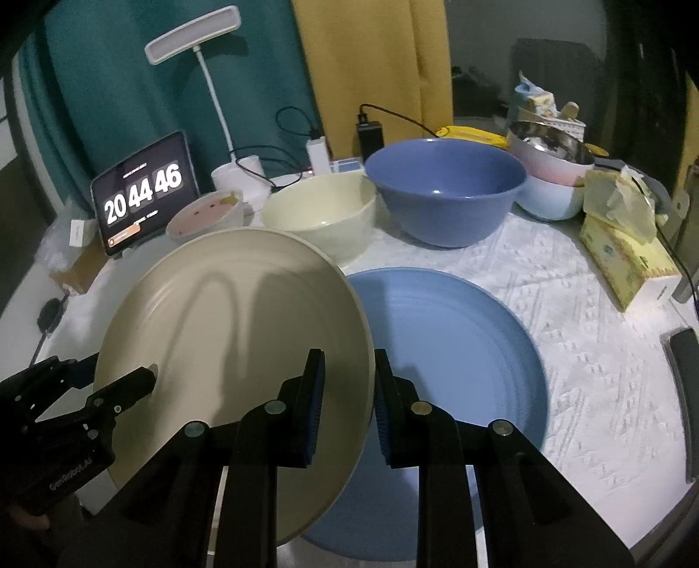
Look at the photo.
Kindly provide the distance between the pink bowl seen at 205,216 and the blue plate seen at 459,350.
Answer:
Roughly 38.3 centimetres.
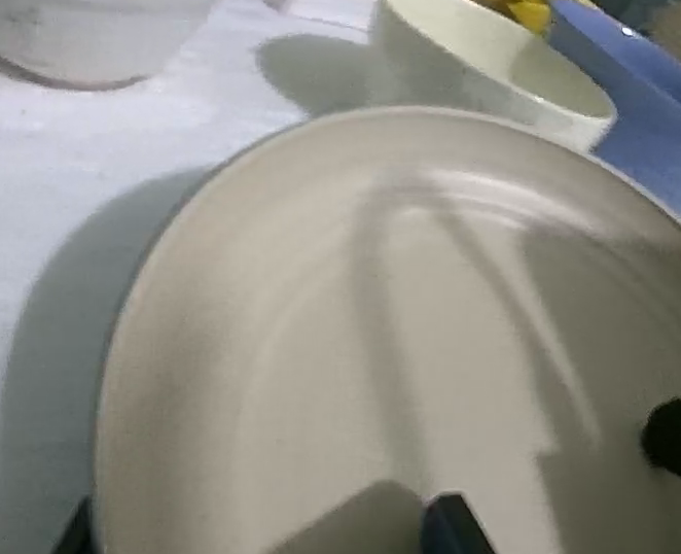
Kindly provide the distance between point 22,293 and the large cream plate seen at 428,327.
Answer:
Roughly 10.7 centimetres.
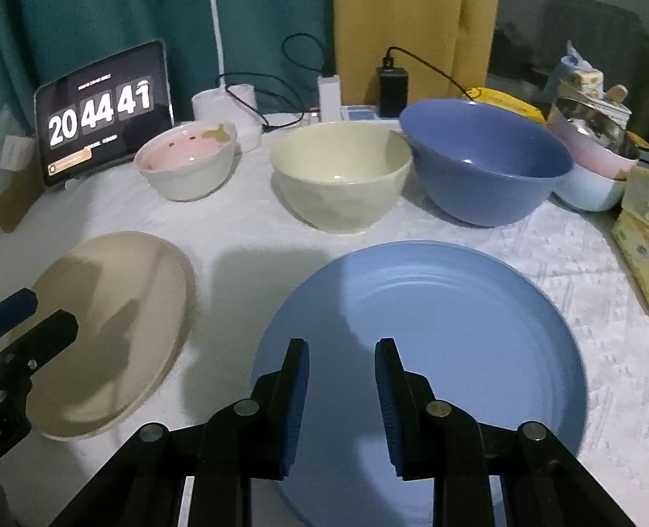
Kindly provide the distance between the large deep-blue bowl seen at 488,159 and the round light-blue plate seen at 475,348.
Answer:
Roughly 22.6 centimetres.
